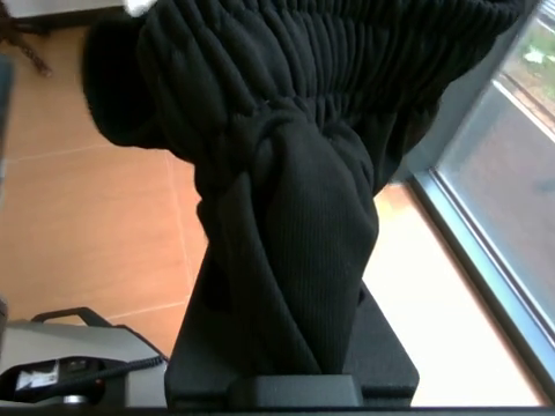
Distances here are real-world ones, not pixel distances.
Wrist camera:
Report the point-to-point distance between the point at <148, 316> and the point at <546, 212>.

Around 1.2 meters.

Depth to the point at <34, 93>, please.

Around 1.8 meters.

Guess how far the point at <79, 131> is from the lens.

Around 1.7 meters.

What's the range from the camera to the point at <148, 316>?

Around 1.2 meters.

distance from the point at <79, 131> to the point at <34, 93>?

Around 0.4 meters.

